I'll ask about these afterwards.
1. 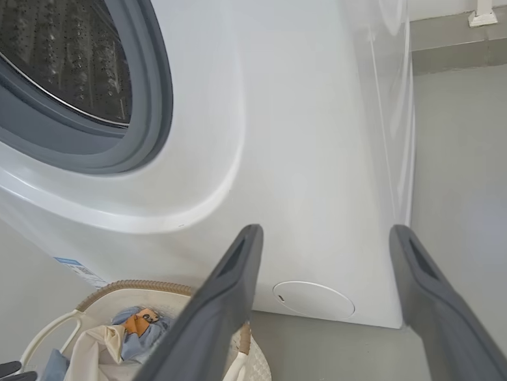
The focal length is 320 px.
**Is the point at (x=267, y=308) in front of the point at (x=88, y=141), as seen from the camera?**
No

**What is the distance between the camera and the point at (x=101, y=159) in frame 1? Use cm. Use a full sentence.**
The camera's distance to the point at (x=101, y=159) in frame 1 comes out to 36.2 centimeters.

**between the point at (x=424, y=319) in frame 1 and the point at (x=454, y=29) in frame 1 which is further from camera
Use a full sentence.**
In terms of distance to the camera, between the point at (x=424, y=319) in frame 1 and the point at (x=454, y=29) in frame 1 the larger belongs to the point at (x=454, y=29) in frame 1.

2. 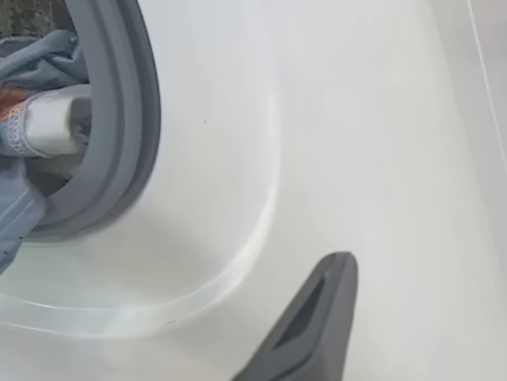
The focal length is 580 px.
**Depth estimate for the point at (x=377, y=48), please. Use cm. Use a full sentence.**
The point at (x=377, y=48) lies at roughly 20.5 centimeters from the camera.

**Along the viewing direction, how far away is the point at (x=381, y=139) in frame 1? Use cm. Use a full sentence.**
The point at (x=381, y=139) in frame 1 appears at a camera distance of 22.3 centimeters.

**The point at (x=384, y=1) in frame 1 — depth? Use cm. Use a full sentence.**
The depth of the point at (x=384, y=1) in frame 1 is 23.5 centimeters.

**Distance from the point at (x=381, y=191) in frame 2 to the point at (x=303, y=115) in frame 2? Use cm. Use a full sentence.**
In the real scene, the point at (x=303, y=115) in frame 2 and the point at (x=381, y=191) in frame 2 are separated by 4.7 centimeters, point to point.

